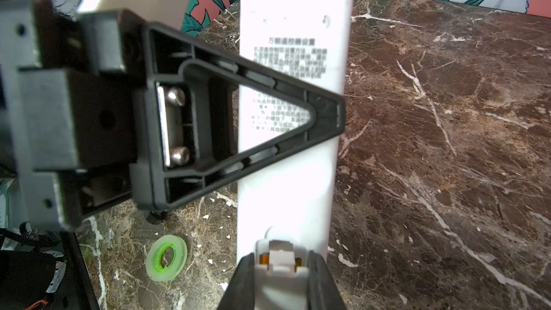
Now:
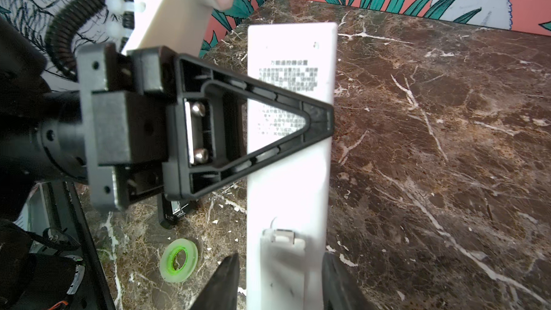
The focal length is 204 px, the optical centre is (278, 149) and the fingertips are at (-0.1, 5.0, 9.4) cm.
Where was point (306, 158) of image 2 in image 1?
[310, 160]
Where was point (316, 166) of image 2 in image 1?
[321, 169]
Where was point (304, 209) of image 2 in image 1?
[305, 217]
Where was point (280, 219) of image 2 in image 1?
[277, 228]
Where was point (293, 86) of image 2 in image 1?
[296, 71]
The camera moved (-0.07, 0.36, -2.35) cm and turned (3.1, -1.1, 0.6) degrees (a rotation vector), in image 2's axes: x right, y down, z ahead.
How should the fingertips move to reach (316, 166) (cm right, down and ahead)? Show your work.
Match in image 1: (321, 169)
Lens distortion: small
With the camera's turn undone = (321, 169) rotated by (-3.1, 1.1, -0.6) degrees = (326, 180)
Parallax in y = 180 − 166 = 14 px
Pixels from centre = 180 − 149 = 31 px
Depth = (focal length × move down − pixels from centre × move ahead) / parallax = (204 × 0.36 − 31 × (-2.35)) / 14 = (73.44 − (-72.85)) / 14 = 146.29 / 14 = 10.4 cm
Right of the camera = (x − centre x) × depth / focal length = (316 − 278) × 10.4 / 204 = 1.9 cm
Down from the camera = (y − centre y) × depth / focal length = (166 − 149) × 10.4 / 204 = 0.9 cm
Offset = (right, down, depth) − fingertips = (1.9, 0.9, 10.4) − (-0.1, 5.0, 9.4) = (2.0, -4.1, 1.0) cm
Between the fingers? no
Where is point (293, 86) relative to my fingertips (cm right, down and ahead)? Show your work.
Match in image 1: (296, 71)
Lens distortion: small, but non-square pixels can throw off triangulation
Depth ≈ 10.9 cm
Right of the camera ≈ 0.8 cm
Down from the camera ≈ -3.2 cm
Offset = (right, down, depth) − fingertips = (0.8, -3.2, 10.9) − (-0.1, 5.0, 9.4) = (0.9, -8.2, 1.5) cm
Between the fingers? no
